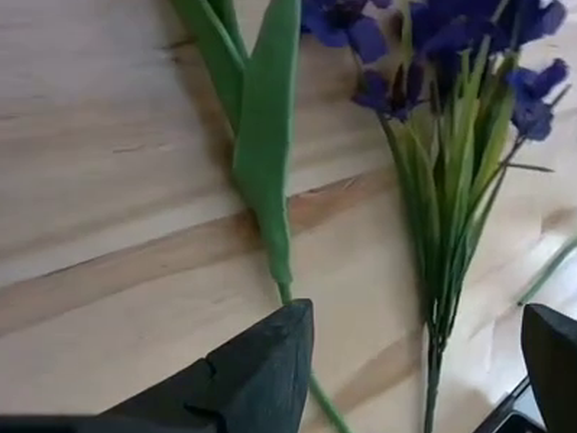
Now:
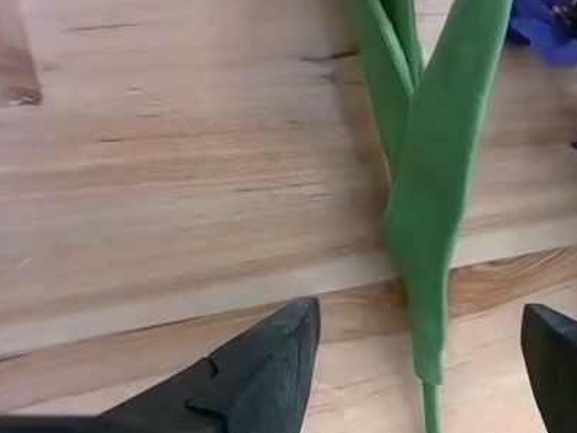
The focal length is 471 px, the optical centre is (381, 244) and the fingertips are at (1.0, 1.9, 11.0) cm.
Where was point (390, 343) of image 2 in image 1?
[250, 260]
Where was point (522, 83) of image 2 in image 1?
[310, 59]
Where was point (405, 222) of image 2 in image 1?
[249, 167]
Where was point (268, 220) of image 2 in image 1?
[142, 174]
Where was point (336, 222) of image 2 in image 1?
[194, 170]
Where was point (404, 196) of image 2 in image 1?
[246, 147]
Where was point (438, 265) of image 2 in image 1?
[279, 197]
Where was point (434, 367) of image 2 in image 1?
[285, 270]
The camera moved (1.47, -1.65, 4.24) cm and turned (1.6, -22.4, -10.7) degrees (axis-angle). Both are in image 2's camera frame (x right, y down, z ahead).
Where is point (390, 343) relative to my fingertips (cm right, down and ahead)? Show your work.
In image 1: (250, 260)
Lens distortion: small
Without the rotation = (250, 260) rotated by (-1.6, 22.4, 10.7) degrees = (435, 266)
Shift in y = 266 − 343 = -77 px
Pixels from centre = 266 − 244 = 22 px
Depth = (focal length × move down − pixels from centre × move ahead) / shift = (471 × (-1.65) − 22 × 4.24) / (-77) = (-777.15 − 93.28) / (-77) = -870.43 / (-77) = 11.3 cm
Right of the camera = (x − centre x) × depth / focal length = (390 − 381) × 11.3 / 471 = 0.2 cm
Down from the camera = (y − centre y) × depth / focal length = (343 − 244) × 11.3 / 471 = 2.4 cm
Offset = (right, down, depth) − fingertips = (0.2, 2.4, 11.3) − (1.0, 1.9, 11.0) = (-0.8, 0.5, 0.3) cm
Between the fingers? yes
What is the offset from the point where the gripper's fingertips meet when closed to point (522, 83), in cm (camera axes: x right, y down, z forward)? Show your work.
In image 1: (310, 59)
Lens distortion: small
Without the rotation = (310, 59) rotated by (-1.6, 22.4, 10.7) degrees = (531, 76)
Shift in x = 531 − 522 = 9 px, too small to triangulate
Depth by eye ≈ 10.0 cm
Right of the camera = (x − centre x) × depth / focal length = (522 − 381) × 10.0 / 471 = 3.0 cm
Down from the camera = (y − centre y) × depth / focal length = (83 − 244) × 10.0 / 471 = -3.4 cm
Offset = (right, down, depth) − fingertips = (3.0, -3.4, 10.0) − (1.0, 1.9, 11.0) = (2.0, -5.3, -1.0) cm
Between the fingers? no
